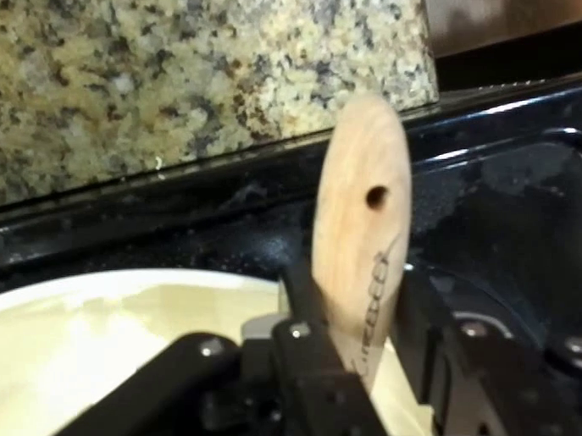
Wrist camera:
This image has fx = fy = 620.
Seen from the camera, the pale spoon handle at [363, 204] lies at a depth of 14.6 cm.
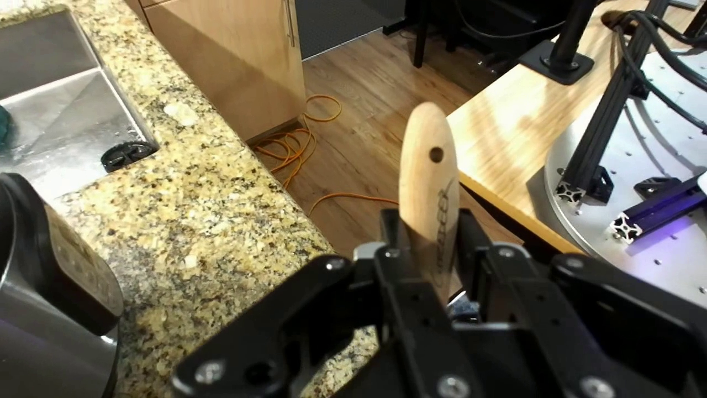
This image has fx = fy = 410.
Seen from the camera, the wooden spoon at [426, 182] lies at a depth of 14.7 cm.
